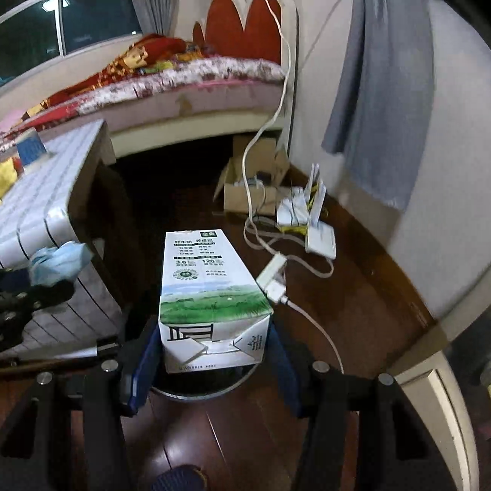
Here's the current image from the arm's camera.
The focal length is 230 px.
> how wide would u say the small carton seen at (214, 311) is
It measures about 52 millimeters.
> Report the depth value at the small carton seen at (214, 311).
Maybe 104 millimeters.
